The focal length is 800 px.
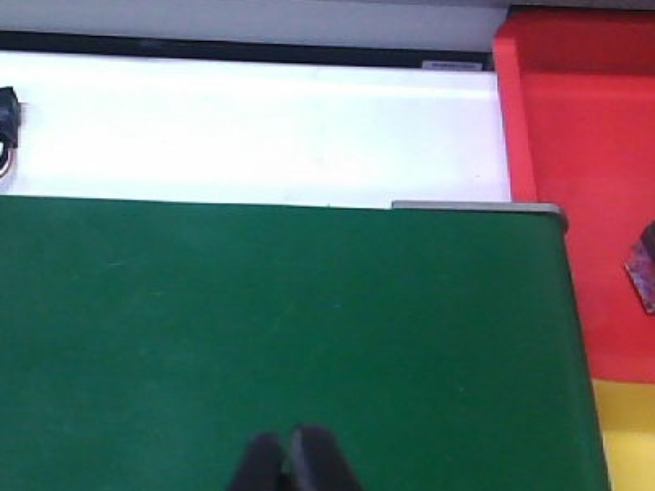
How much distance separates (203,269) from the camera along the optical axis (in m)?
0.34

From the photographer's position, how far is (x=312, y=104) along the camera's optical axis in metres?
0.50

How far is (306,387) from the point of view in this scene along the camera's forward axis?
1.015 feet

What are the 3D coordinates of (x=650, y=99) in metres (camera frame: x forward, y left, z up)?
(0.506, -0.196, 0.088)

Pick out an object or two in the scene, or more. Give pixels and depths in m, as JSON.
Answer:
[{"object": "green belt", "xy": [161, 345], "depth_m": 0.318}, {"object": "red tray", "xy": [616, 150], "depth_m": 0.480}]

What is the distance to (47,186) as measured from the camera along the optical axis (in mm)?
455

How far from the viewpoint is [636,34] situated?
1.609 feet

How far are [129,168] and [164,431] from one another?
0.21 m

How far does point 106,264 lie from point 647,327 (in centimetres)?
26.5

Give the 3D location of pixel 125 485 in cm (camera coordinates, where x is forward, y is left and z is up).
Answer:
(28.3, 7.3, -8.6)

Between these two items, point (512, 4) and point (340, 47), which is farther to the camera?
point (340, 47)

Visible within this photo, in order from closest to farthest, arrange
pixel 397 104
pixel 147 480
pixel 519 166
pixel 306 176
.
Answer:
pixel 147 480, pixel 519 166, pixel 306 176, pixel 397 104

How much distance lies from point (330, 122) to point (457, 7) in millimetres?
100

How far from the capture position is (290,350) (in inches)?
12.55

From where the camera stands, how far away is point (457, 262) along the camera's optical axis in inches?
13.64

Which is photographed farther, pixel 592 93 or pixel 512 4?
pixel 592 93

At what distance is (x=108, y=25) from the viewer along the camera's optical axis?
51.1 cm

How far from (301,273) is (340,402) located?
2.41 inches
